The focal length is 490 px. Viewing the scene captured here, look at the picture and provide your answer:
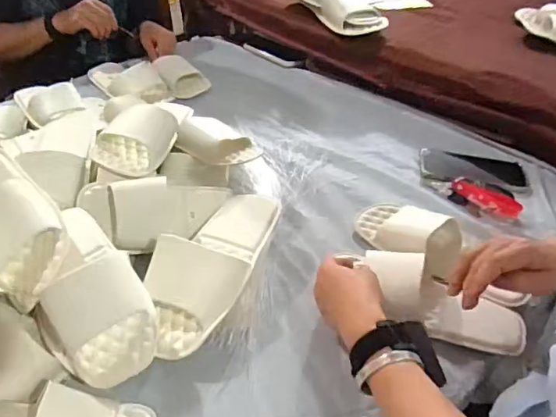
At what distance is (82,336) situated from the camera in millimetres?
493

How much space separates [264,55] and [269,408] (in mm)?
851

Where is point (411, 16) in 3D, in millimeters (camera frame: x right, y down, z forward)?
(288, -423, 1128)

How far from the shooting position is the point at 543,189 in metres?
0.813

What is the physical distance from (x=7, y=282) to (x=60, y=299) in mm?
101

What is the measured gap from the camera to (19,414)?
47.5cm

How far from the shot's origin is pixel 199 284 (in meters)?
0.583

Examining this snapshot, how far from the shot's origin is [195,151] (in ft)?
2.392

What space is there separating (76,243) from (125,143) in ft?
0.665

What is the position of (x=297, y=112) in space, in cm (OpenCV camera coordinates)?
(3.4, -18.3, 95.5)

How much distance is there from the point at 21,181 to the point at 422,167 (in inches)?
23.70

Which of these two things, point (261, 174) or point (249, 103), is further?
point (249, 103)

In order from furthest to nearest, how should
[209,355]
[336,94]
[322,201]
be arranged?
[336,94] > [322,201] > [209,355]

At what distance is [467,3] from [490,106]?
0.371 metres

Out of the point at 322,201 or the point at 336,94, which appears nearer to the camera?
the point at 322,201

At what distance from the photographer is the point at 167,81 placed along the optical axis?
98.1cm

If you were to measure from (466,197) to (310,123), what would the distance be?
0.301m

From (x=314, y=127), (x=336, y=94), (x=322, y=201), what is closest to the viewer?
(x=322, y=201)

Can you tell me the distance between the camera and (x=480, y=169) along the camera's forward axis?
854mm

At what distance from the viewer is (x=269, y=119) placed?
0.930 metres

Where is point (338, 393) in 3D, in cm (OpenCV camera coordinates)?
(6.2, 19.8, 54.5)

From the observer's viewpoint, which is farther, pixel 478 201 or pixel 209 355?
pixel 478 201

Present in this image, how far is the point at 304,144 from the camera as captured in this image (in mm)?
876
